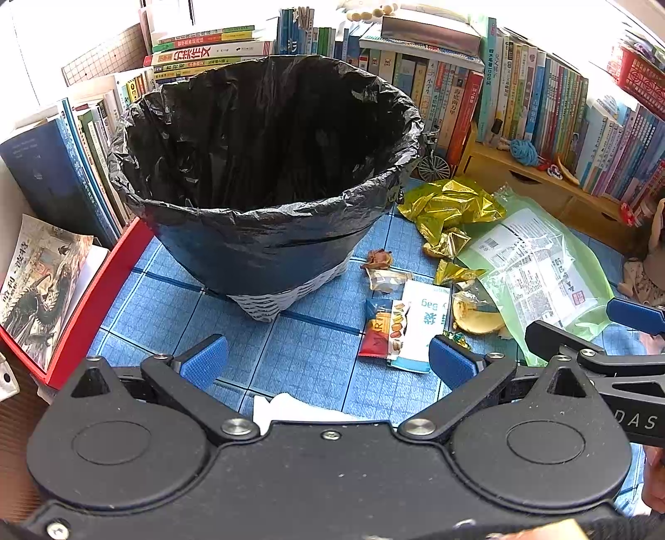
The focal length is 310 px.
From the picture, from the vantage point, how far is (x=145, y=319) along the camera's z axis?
364 mm

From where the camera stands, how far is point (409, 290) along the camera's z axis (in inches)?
15.52

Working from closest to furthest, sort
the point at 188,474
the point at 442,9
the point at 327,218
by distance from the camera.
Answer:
1. the point at 188,474
2. the point at 327,218
3. the point at 442,9

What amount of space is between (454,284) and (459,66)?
1.121ft

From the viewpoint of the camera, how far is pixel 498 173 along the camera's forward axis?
0.493 m

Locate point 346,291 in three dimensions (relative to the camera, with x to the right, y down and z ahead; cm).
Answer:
(2.0, 3.8, 40.4)

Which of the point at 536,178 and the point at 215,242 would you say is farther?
the point at 536,178

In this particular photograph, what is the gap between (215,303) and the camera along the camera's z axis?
386 mm

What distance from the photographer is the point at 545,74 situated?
1.201ft

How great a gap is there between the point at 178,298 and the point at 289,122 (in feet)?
0.893

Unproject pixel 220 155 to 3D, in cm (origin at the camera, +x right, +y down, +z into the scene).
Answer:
(-13.7, -13.4, 35.6)

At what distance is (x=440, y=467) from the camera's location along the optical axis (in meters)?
0.046

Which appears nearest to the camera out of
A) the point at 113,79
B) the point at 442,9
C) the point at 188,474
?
the point at 188,474

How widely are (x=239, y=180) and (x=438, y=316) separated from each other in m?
0.306

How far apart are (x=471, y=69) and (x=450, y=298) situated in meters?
0.360

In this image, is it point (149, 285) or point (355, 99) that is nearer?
point (355, 99)

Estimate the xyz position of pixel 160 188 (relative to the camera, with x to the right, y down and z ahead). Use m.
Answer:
(-0.198, -0.086, 0.315)

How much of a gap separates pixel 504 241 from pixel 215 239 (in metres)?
0.394

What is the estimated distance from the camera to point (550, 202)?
0.491m

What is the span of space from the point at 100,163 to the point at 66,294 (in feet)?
0.680

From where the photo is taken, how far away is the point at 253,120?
0.349 metres

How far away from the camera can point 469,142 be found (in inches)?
18.63

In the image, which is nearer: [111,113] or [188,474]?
[188,474]
